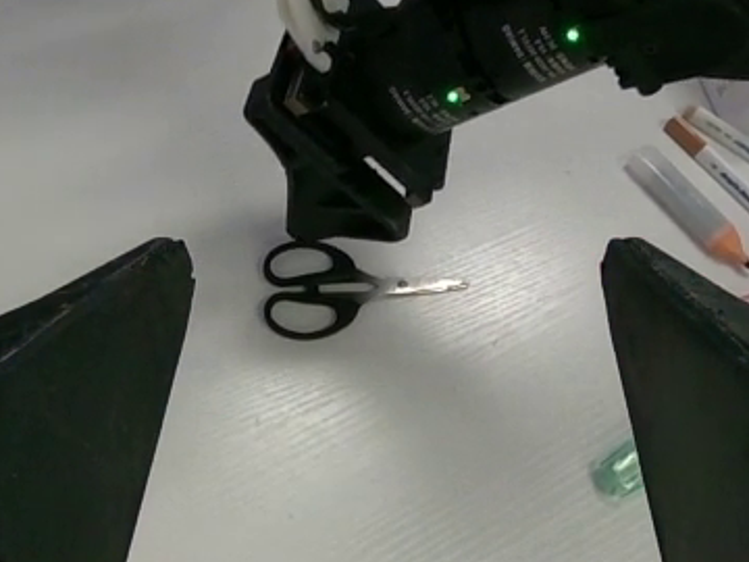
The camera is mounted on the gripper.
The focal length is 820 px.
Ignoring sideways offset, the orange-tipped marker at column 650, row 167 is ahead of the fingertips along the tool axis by 10 in.
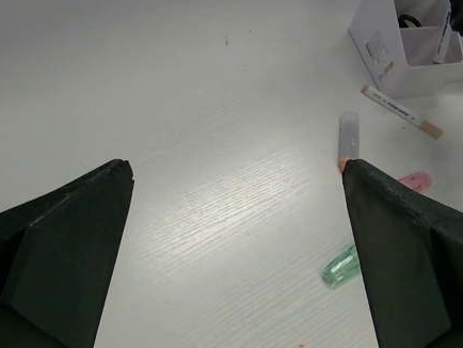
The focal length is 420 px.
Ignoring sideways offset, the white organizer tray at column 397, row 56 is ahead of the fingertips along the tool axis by 13 in.
